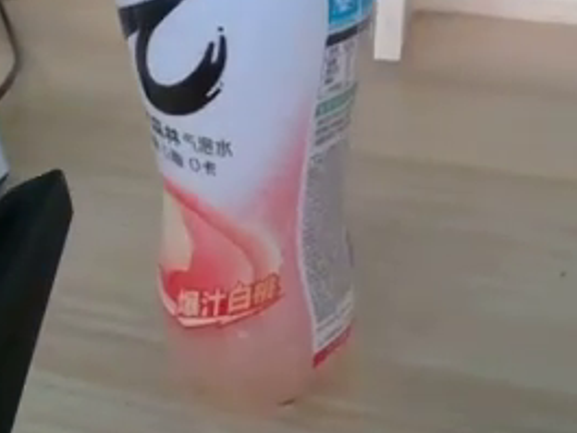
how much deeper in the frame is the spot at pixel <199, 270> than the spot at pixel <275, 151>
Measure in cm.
2.8 cm
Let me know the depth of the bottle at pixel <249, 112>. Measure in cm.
16.7 cm
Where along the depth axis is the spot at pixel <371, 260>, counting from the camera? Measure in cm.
30.0 cm
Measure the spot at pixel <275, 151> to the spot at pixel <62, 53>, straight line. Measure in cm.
35.7 cm
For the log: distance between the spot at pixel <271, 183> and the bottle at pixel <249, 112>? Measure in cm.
2.3 cm
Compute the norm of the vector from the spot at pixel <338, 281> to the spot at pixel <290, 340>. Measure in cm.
2.3 cm
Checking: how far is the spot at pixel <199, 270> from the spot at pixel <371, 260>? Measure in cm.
11.3 cm
